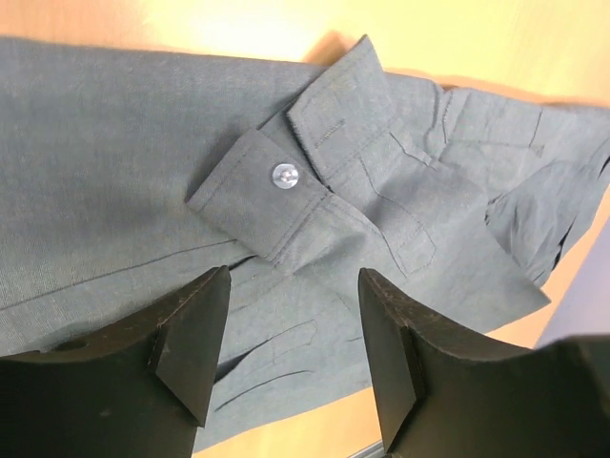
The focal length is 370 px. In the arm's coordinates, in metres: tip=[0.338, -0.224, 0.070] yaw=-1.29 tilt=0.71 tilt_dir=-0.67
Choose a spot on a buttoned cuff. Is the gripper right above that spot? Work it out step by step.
Buttoned cuff: pixel (240, 197)
Going straight down, the gripper lands at: (244, 232)
Error right in the picture ≈ 0.001 m
Error up in the picture ≈ 0.017 m
Picture right, in the arm's axes = (cos(yaw), sin(yaw)) = (cos(-1.29), sin(-1.29)) = (0.277, -0.961)
Picture up, in the arm's axes = (-sin(yaw), cos(yaw)) = (0.961, 0.277)
Move = error right × picture right + error up × picture up = 0.001 × (0.277, -0.961) + 0.017 × (0.961, 0.277) = (0.017, 0.004) m
Goal = tip + move = (0.338, -0.224) + (0.017, 0.004) = (0.355, -0.220) m
Distance to move = √(0.017² + 0.004²) = 0.017 m
Lined up (within 0.02 m)? 0.017 < 0.02, so yes
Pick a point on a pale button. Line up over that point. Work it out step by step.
Pale button: pixel (284, 176)
Going straight down, the gripper lands at: (244, 232)
Error right in the picture ≈ 0.022 m
Error up in the picture ≈ 0.025 m
Picture right, in the arm's axes = (cos(yaw), sin(yaw)) = (cos(-1.29), sin(-1.29)) = (0.277, -0.961)
Picture up, in the arm's axes = (-sin(yaw), cos(yaw)) = (0.961, 0.277)
Move = error right × picture right + error up × picture up = 0.022 × (0.277, -0.961) + 0.025 × (0.961, 0.277) = (0.030, -0.014) m
Goal = tip + move = (0.338, -0.224) + (0.030, -0.014) = (0.368, -0.238) m
Distance to move = √(0.030² + (-0.014)²) = 0.033 m
Lined up to begin with (within 0.02 m)? 0.033 ≥ 0.02, so no
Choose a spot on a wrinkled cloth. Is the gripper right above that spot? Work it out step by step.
Wrinkled cloth: pixel (140, 156)
Going straight down, the gripper lands at: (244, 232)
Error right in the picture ≈ -0.038 m
Error up in the picture ≈ 0.042 m
Picture right, in the arm's axes = (cos(yaw), sin(yaw)) = (cos(-1.29), sin(-1.29)) = (0.277, -0.961)
Picture up, in the arm's axes = (-sin(yaw), cos(yaw)) = (0.961, 0.277)
Move = error right × picture right + error up × picture up = -0.038 × (0.277, -0.961) + 0.042 × (0.961, 0.277) = (0.030, 0.048) m
Goal = tip + move = (0.338, -0.224) + (0.030, 0.048) = (0.368, -0.176) m
Distance to move = √(0.030² + 0.048²) = 0.057 m
Lined up (within 0.02 m)? 0.057 ≥ 0.02, so no
